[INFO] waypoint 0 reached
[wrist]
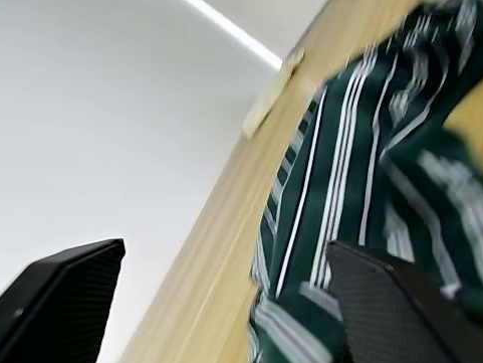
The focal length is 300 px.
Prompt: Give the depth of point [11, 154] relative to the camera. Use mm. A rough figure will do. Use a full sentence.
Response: The camera is separated from point [11, 154] by 592 mm.

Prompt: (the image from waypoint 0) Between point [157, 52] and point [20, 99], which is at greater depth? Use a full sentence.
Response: Depth comparison of point [157, 52] and point [20, 99]: the farther is point [157, 52].

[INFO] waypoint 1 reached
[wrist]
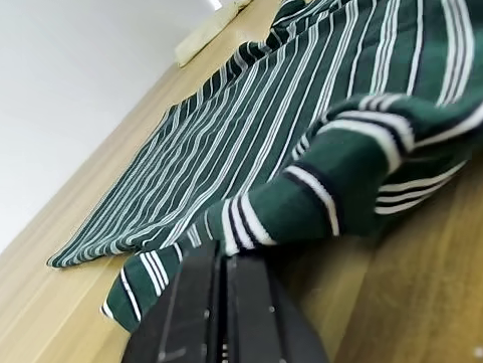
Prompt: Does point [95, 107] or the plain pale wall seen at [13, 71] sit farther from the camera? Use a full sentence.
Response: Between point [95, 107] and the plain pale wall seen at [13, 71], the object deeper in the scene is point [95, 107].

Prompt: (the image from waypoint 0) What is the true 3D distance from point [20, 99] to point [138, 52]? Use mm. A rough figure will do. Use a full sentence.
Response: A straight line from point [20, 99] to point [138, 52] would be 308 mm long.

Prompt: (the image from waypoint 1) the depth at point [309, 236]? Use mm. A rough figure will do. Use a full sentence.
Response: In camera coordinates, point [309, 236] has a depth of 86 mm.

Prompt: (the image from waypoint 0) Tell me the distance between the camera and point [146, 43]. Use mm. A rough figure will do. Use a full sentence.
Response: The z-distance from the camera to point [146, 43] is 827 mm.

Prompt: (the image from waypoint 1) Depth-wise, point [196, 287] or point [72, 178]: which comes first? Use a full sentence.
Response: Of point [72, 178] and point [196, 287], the one nearer the lens is point [196, 287].

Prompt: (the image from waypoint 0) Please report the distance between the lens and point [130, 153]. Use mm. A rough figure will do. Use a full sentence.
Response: The image puts point [130, 153] at a depth of 715 mm.

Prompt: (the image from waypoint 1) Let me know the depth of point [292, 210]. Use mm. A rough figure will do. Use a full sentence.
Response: From the lens, point [292, 210] is about 83 mm away.

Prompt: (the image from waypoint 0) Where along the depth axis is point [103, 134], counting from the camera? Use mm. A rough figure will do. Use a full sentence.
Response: From the lens, point [103, 134] is about 697 mm away.

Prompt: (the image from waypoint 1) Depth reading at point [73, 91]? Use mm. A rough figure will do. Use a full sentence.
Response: Measured from the camera, point [73, 91] is 649 mm away.

